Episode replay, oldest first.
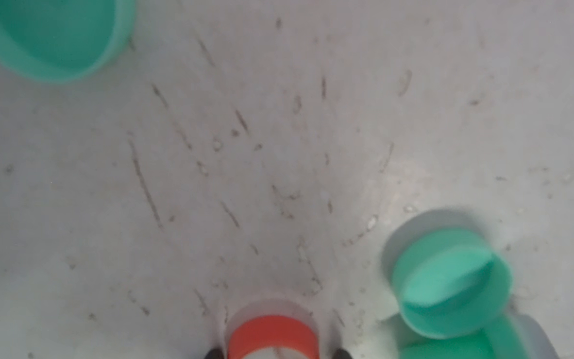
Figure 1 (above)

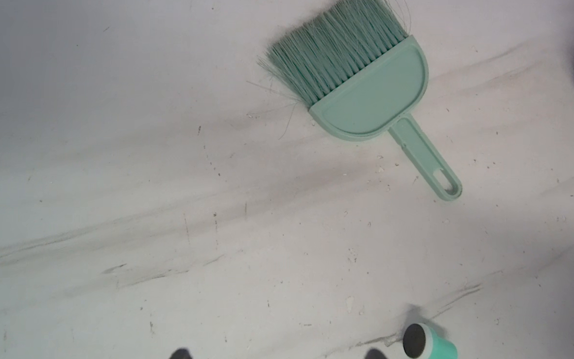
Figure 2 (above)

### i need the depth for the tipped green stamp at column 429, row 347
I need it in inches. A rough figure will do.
9 inches

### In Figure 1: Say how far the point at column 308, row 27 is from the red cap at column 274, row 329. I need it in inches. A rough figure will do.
3 inches

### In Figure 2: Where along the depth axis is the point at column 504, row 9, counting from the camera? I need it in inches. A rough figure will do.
13 inches

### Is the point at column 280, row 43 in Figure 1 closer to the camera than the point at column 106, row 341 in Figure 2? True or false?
true

